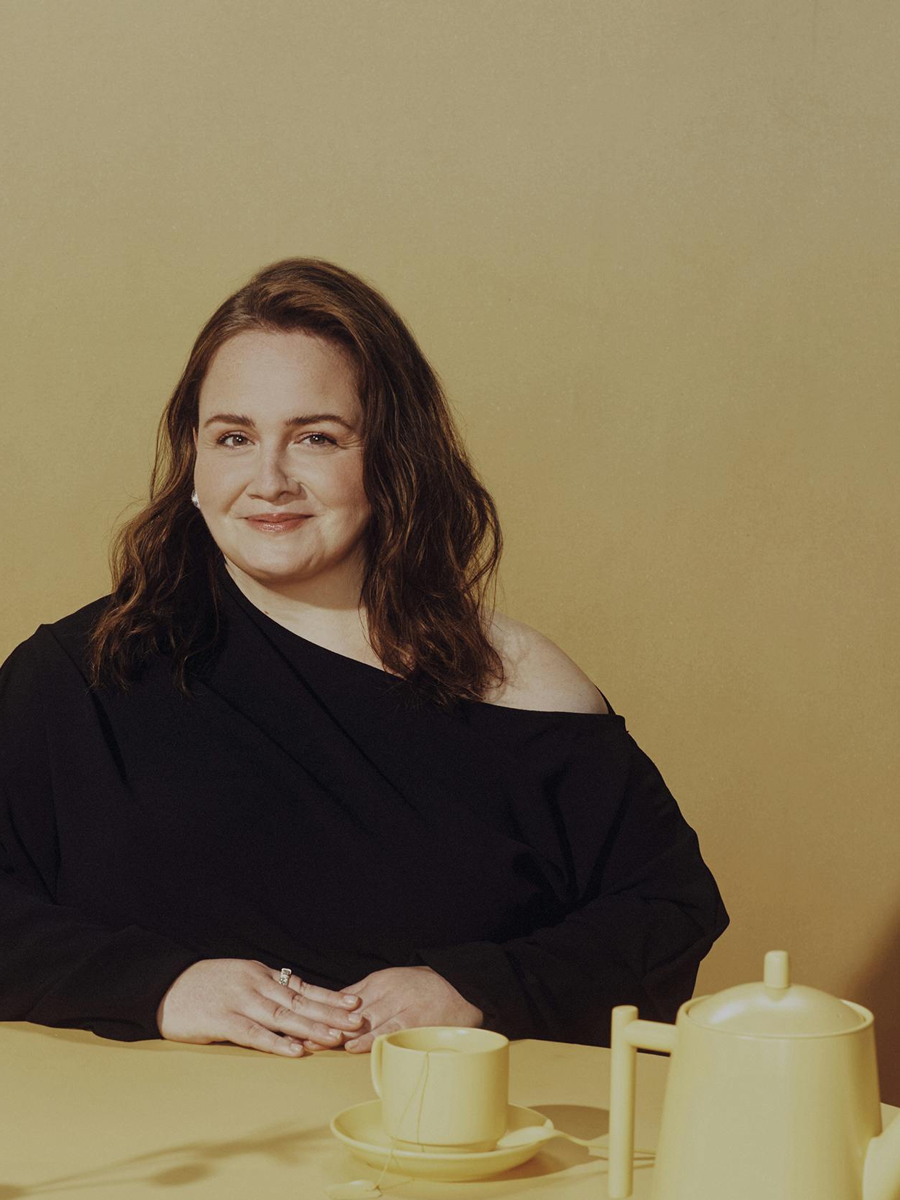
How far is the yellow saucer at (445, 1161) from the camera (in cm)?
114.1
